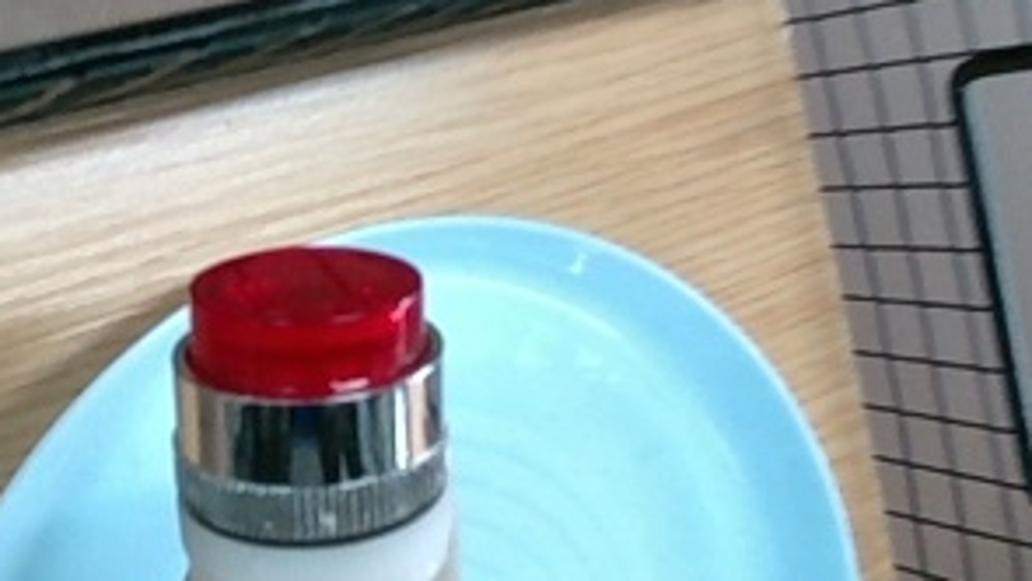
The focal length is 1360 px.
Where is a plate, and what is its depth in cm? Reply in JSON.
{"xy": [652, 505], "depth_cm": 26.3}
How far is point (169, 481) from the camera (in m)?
0.228
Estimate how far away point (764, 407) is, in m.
0.258
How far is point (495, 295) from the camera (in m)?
0.251
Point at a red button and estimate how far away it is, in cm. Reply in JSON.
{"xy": [292, 323], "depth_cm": 13.5}
